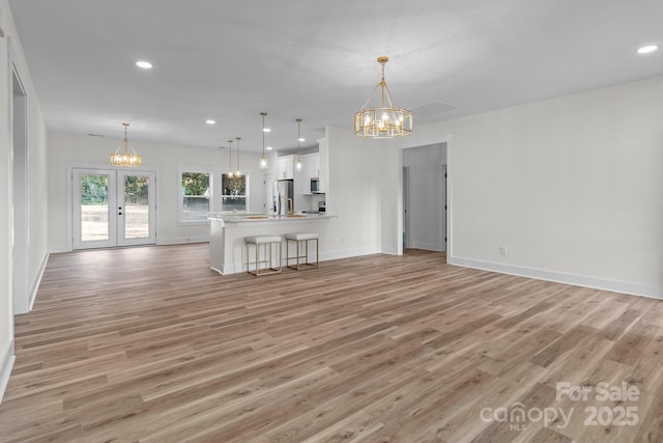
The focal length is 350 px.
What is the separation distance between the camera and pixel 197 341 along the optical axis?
312 cm

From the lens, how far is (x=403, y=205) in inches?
354

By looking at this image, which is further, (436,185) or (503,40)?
(436,185)

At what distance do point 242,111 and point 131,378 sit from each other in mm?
4738

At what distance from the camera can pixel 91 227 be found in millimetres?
8914

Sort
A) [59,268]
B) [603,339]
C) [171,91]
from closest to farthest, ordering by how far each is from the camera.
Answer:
[603,339]
[171,91]
[59,268]

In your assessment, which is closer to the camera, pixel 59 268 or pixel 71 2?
pixel 71 2

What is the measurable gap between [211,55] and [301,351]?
10.3 ft

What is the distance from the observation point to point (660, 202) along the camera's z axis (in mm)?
4449

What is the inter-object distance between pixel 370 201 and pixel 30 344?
20.7 ft

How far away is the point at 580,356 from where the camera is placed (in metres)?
2.82

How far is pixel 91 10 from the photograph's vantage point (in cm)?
291

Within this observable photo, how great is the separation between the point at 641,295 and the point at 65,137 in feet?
37.4

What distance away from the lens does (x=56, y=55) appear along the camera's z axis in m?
3.84

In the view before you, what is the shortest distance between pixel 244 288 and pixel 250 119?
3.39m

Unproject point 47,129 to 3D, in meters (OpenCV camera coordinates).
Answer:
(-6.27, -2.03, 7.82)

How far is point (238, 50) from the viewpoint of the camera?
3.65 metres

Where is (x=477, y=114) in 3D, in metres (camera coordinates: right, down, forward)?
(2.58, -1.89, 6.29)

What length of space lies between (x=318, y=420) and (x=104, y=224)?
361 inches

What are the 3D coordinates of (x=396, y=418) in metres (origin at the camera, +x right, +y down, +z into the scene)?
(0.37, 1.12, 2.01)

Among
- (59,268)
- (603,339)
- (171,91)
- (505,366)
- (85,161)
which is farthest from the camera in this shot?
(85,161)

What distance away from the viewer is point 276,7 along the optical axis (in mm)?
2848

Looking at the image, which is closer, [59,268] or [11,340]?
[11,340]
